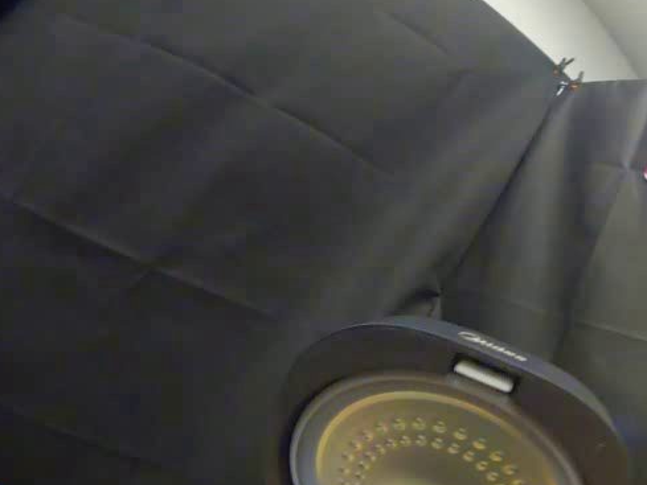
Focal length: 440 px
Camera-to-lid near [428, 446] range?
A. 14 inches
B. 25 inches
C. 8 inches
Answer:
C
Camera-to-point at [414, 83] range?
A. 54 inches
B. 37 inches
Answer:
B
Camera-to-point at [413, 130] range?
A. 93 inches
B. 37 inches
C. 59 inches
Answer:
B
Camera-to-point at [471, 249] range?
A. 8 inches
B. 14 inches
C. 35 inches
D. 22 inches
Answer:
C
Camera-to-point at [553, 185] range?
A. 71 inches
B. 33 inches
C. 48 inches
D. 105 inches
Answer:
B
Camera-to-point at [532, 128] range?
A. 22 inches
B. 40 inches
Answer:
B
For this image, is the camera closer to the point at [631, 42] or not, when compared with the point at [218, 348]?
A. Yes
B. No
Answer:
B
